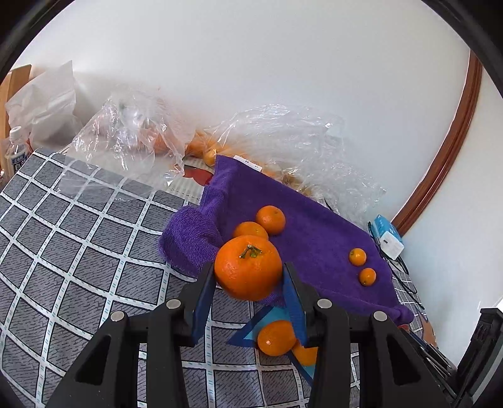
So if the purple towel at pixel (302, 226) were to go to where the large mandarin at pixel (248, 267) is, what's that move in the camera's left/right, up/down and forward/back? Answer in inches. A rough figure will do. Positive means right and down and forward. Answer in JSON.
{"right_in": -4, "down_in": 0, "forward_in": -9}
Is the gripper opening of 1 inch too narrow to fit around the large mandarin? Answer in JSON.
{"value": true}
